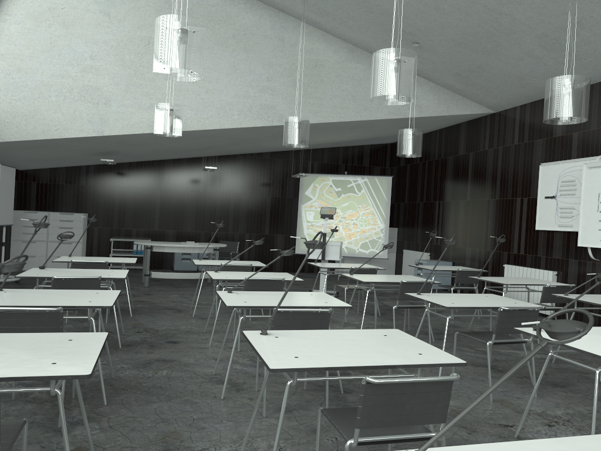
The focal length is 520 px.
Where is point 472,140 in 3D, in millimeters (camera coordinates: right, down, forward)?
(3155, -1570, 9567)

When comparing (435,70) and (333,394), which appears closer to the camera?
(333,394)

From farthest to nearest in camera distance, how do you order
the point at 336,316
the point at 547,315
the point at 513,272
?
the point at 513,272 → the point at 547,315 → the point at 336,316

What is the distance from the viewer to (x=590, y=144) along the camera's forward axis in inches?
273

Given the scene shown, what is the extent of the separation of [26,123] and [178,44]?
4.43m

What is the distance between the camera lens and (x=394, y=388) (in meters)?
1.95

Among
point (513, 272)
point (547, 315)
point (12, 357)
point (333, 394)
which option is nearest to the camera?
point (12, 357)

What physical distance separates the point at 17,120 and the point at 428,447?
285 inches

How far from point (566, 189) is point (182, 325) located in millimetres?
5456

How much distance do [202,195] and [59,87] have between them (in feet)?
15.7

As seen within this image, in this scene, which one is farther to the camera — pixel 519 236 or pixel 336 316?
pixel 519 236

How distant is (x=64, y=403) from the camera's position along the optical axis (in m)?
3.35

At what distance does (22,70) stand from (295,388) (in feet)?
19.1

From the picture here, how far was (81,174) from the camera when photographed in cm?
1090

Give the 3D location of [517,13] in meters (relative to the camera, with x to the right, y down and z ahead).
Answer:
(2.53, -2.46, 6.05)

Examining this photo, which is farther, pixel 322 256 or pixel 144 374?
pixel 322 256

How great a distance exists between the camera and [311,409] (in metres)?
3.47

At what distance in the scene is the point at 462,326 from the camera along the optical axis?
260 inches

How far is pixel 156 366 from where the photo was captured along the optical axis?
426cm

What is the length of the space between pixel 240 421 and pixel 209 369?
3.57ft

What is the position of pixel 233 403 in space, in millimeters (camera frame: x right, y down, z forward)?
(-450, 1200, 3518)

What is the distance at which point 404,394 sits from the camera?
197 centimetres

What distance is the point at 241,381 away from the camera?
13.0 ft
